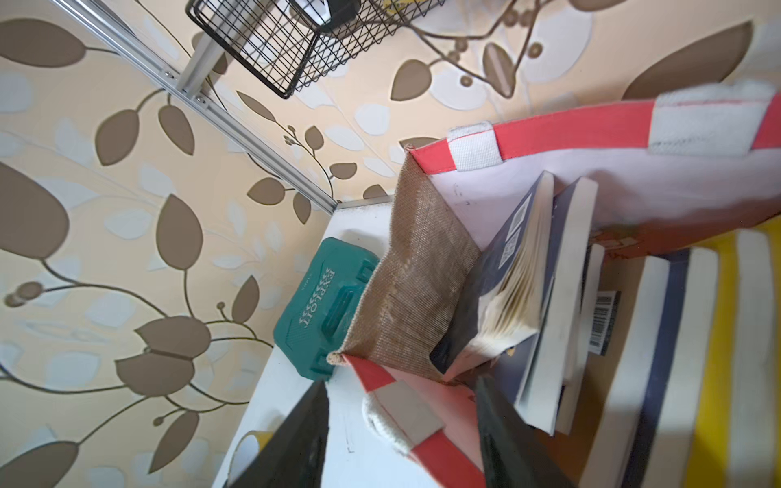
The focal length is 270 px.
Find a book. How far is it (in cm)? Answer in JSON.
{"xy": [494, 321], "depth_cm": 17.3}
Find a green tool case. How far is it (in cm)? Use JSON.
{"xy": [313, 324], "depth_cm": 54.6}
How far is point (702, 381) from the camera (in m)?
0.136
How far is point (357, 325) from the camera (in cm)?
20.9
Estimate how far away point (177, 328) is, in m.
0.608
